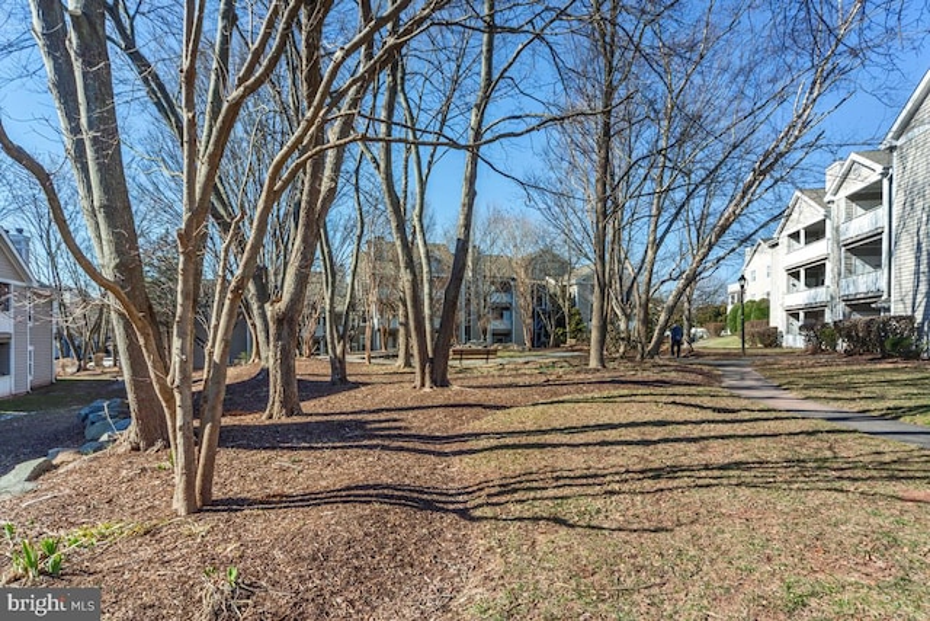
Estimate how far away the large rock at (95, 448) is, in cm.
602.9
